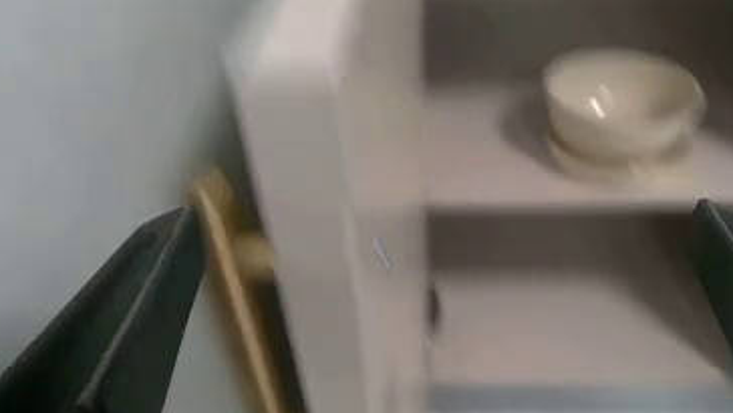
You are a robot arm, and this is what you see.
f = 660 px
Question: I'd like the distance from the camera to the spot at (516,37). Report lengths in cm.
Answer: About 91.9 centimetres from the camera.

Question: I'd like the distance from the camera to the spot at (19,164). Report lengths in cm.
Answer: About 14.7 centimetres from the camera.

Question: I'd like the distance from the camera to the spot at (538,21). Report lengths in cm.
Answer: About 94.7 centimetres from the camera.

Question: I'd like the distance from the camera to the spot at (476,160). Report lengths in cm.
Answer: About 71.9 centimetres from the camera.

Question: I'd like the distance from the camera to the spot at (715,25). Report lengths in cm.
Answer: About 89.4 centimetres from the camera.

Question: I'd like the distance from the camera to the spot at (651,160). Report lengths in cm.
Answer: About 64.8 centimetres from the camera.

